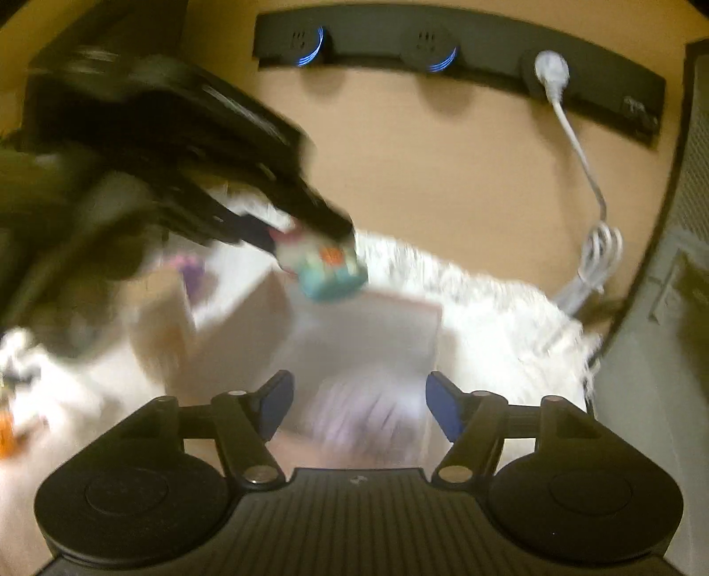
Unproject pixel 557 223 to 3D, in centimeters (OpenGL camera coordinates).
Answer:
(22.0, 8.1, -30.6)

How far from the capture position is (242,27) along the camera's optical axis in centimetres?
31.9

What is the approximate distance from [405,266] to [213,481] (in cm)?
36.1

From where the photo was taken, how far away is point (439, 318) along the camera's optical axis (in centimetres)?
31.2

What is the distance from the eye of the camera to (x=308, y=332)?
0.373m

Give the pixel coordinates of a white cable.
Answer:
[569,130]

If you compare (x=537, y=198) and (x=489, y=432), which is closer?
(x=489, y=432)

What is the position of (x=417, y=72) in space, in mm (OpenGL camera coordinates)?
(65, 242, -289)

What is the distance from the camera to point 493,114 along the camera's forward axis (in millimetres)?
282

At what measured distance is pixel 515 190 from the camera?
31.1 cm

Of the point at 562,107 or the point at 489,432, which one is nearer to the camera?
the point at 489,432

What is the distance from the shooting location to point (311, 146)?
1.245ft

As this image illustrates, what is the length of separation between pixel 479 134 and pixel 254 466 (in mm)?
350

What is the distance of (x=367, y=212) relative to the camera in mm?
395

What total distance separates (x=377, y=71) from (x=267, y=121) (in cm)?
27.3

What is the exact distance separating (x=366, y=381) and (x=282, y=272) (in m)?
0.148

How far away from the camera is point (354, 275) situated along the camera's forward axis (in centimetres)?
14.9

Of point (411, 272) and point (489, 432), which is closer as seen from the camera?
point (489, 432)
